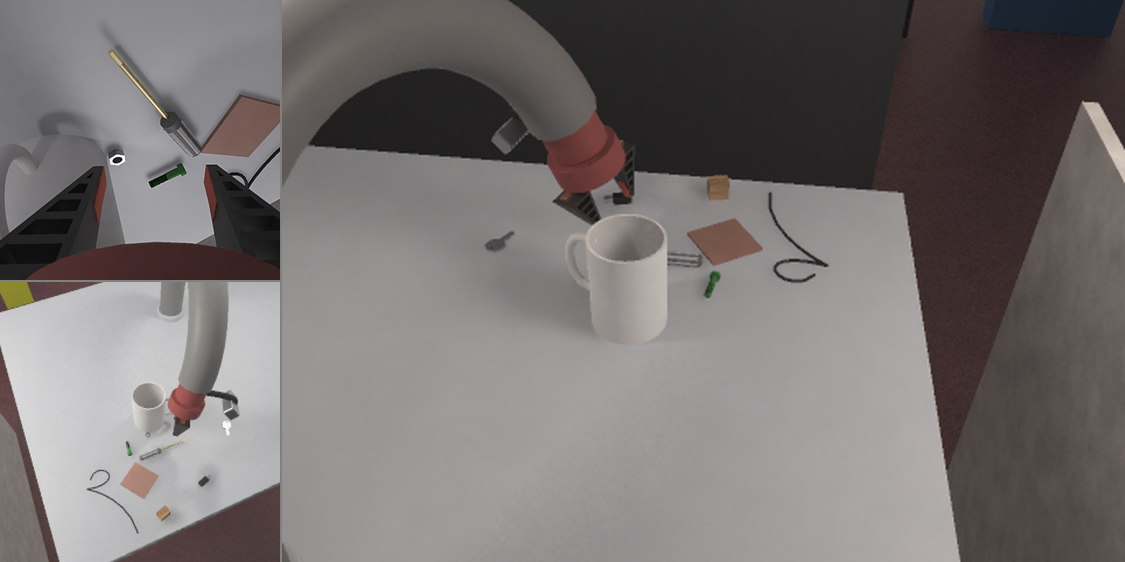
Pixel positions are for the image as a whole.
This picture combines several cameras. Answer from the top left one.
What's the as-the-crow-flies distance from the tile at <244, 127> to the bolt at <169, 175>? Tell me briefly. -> Estimated: 0.087 meters.
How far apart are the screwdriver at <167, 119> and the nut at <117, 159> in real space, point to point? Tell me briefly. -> Just about 0.061 meters.
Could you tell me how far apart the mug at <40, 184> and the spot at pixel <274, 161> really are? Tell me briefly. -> 0.272 meters
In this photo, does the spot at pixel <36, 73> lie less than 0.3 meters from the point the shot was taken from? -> Yes.
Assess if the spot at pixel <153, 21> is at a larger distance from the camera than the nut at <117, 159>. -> No.
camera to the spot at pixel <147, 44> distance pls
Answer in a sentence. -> I'd say 0.159 meters.
